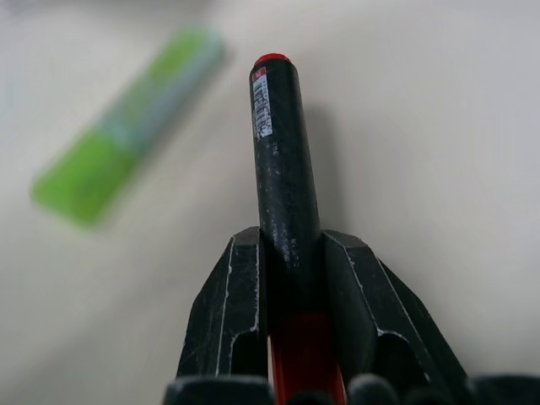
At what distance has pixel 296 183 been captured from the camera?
0.095 meters

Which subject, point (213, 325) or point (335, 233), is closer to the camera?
point (213, 325)

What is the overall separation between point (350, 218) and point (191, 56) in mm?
103

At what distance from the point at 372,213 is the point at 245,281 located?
0.067 metres

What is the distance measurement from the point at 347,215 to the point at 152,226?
7.2 centimetres

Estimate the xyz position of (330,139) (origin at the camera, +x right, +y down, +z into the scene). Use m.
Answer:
(0.026, -0.025, 0.134)

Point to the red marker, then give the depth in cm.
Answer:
(280, 169), 9.7 cm

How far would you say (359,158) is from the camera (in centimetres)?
12.9

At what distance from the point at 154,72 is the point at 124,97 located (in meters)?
0.020

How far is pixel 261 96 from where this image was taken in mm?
109

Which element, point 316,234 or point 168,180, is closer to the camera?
point 316,234

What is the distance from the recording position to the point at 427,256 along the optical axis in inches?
4.28

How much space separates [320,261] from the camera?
0.087m

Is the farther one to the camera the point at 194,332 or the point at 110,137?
the point at 110,137

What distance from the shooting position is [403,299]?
2.55 inches

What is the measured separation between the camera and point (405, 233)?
113mm

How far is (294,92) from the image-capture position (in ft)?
0.361

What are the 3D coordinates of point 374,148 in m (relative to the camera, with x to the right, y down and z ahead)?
(0.043, -0.021, 0.131)
